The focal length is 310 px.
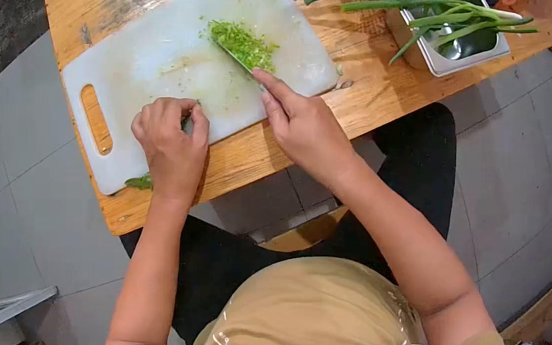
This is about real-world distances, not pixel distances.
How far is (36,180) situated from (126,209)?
3.485ft

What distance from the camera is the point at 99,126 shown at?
1.388 ft

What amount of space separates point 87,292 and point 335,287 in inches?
49.00

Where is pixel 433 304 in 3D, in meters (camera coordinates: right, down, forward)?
(0.198, 0.154, 0.310)

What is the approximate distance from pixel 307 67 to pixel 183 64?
0.591 ft

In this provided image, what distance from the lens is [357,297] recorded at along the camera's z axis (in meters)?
0.340

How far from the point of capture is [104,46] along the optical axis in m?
0.426

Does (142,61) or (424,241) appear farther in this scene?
(142,61)

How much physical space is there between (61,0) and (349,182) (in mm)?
619

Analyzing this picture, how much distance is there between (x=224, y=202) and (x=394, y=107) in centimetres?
74.9

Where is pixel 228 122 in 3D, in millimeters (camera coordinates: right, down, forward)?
(-65, -70, 418)

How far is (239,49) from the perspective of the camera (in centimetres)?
40.5

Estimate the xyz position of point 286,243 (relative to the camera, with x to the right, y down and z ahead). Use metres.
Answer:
(0.022, 0.133, 0.568)

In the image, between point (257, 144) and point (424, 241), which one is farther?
point (257, 144)

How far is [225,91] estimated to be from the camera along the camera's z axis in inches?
16.28

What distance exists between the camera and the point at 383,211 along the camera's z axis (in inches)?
12.57

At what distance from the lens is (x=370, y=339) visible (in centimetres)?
28.4

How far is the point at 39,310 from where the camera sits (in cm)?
105.4

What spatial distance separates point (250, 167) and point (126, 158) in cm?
18.7

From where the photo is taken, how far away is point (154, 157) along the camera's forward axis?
14.01 inches
